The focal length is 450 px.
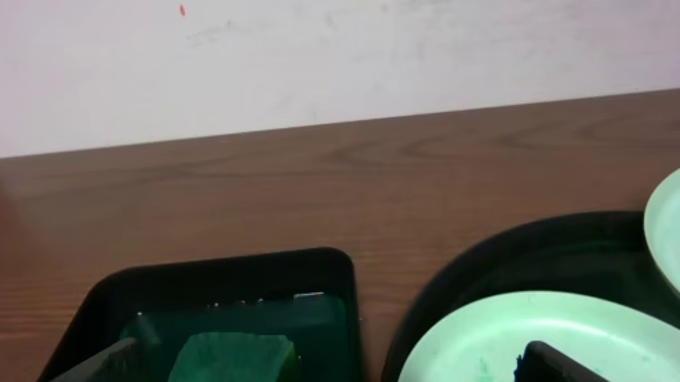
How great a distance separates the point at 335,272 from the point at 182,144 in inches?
15.07

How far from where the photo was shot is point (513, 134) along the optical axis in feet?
1.74

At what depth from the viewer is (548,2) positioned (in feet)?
1.76

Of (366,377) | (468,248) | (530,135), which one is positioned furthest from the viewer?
(530,135)

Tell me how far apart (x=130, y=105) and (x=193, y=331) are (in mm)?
395

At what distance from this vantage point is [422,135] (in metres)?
0.55

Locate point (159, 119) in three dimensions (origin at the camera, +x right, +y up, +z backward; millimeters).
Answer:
(-247, 98, -609)

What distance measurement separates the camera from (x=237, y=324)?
319 mm

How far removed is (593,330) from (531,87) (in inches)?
15.67

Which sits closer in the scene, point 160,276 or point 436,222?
point 160,276

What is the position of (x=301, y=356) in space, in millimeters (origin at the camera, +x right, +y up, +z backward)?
(-25, -109, -290)

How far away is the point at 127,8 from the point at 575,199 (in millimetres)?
536

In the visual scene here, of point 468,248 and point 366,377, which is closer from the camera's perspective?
point 366,377

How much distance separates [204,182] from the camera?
0.51 m

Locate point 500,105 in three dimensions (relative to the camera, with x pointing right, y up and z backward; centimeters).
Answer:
(21.2, 11.3, -60.1)

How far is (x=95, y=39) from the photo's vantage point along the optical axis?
553mm

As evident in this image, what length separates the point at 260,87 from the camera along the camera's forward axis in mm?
586

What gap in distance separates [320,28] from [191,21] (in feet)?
0.51

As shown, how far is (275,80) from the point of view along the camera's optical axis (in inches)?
22.89

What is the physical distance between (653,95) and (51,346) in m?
0.71

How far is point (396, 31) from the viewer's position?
55.1 cm

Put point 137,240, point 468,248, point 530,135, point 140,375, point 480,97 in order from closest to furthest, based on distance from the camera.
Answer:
point 140,375, point 468,248, point 137,240, point 530,135, point 480,97

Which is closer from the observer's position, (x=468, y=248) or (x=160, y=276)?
(x=160, y=276)
